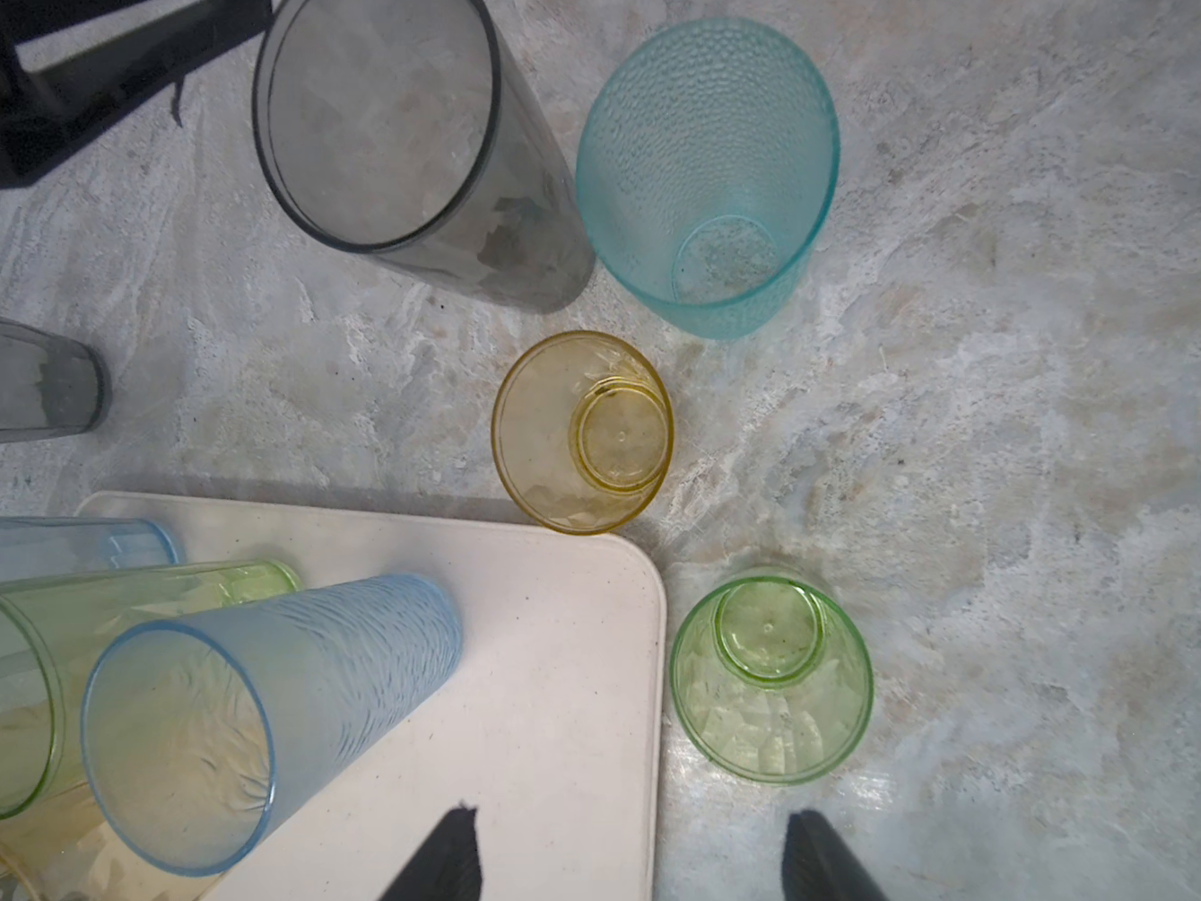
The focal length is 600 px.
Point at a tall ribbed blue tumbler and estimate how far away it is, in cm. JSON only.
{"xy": [208, 778], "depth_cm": 24.6}
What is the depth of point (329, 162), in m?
0.212
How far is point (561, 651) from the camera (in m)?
0.326
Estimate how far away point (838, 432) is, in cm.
29.2
